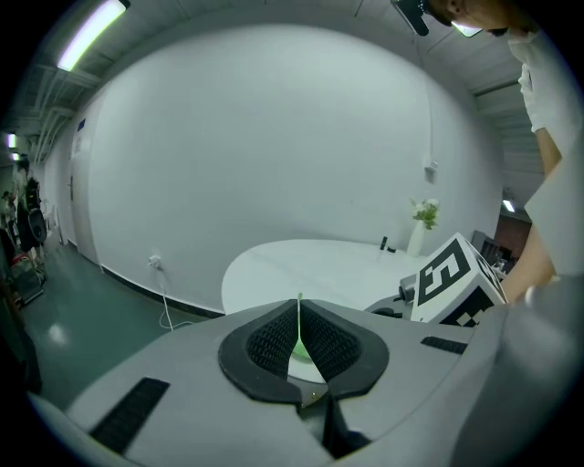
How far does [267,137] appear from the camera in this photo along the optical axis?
1.959ft

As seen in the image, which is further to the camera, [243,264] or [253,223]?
[253,223]

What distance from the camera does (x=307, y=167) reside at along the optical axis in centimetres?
64.6

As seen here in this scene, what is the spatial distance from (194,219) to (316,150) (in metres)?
0.761

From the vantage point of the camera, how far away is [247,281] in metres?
0.306

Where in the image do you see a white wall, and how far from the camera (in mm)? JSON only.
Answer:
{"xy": [273, 137], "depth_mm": 598}

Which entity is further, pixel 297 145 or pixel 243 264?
pixel 297 145

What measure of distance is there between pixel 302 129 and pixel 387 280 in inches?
29.40

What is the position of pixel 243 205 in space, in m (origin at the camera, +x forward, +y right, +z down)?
(0.684, -0.274, -0.147)

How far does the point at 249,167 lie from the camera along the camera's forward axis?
63.5 cm

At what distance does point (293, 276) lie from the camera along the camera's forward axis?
0.355m

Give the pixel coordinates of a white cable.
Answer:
(165, 300)

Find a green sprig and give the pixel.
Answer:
(425, 215)

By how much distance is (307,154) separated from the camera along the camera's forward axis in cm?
62.8

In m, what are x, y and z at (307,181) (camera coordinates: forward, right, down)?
(0.666, 0.056, -0.260)

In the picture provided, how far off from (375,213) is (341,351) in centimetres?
80.3

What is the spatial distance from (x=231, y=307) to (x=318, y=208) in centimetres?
59.5

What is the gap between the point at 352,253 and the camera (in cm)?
58.1

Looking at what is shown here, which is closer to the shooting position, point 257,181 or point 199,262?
point 257,181

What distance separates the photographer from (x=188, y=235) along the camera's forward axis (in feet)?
2.350
